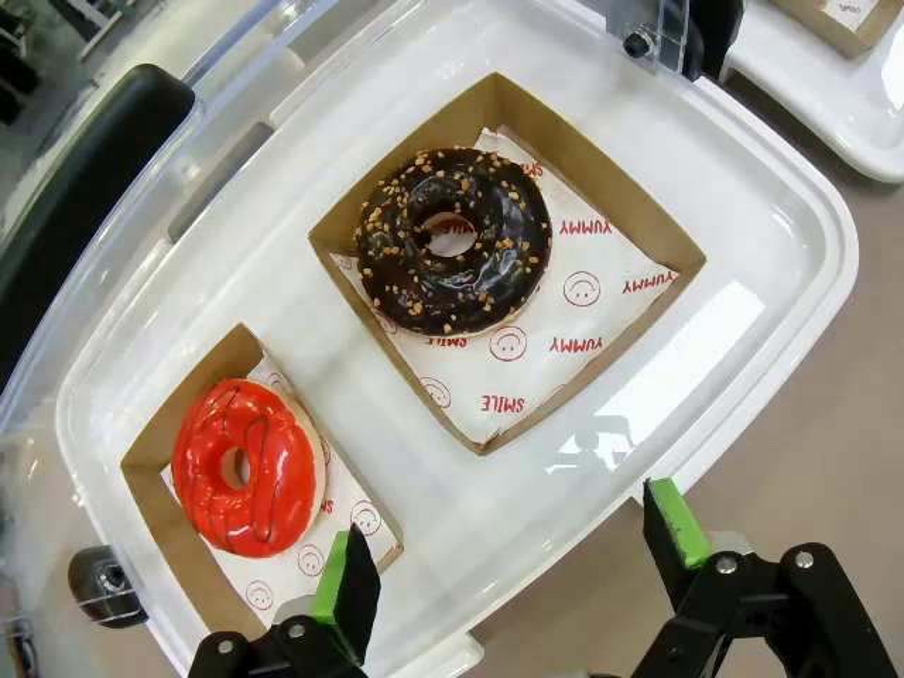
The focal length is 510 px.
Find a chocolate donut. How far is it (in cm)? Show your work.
Position in the image: (466, 293)
Edge pixels: (357, 251), (550, 231)
Span in pixels = √((550 - 357)² + (251 - 231)²) = 194 px
Physical span ≈ 8.9 cm
Depth = focal length × physical span / span in pixels = 510 × 8.9 / 194 = 23.4 cm
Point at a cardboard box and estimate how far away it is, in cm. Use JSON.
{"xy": [236, 353], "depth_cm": 25.6}
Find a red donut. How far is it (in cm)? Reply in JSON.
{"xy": [256, 519], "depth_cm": 23.1}
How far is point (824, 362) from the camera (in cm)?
21.0
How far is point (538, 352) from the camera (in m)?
0.236
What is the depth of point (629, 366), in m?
0.227
